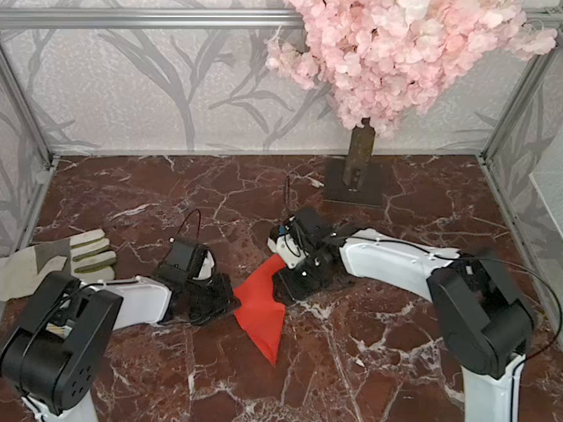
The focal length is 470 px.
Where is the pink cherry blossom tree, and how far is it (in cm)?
(396, 14), 61.0 cm
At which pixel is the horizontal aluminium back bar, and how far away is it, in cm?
(0, 19), 95.4 cm
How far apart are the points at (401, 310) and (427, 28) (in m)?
0.566
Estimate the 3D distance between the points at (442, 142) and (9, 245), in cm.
113.8
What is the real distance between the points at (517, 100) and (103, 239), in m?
1.026
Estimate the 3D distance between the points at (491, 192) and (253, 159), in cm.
60.3
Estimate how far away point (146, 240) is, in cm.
106.4
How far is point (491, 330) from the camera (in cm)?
52.4
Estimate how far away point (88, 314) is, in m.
0.504
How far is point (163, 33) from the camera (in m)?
1.013
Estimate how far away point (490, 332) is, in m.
0.523
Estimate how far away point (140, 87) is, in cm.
111.8
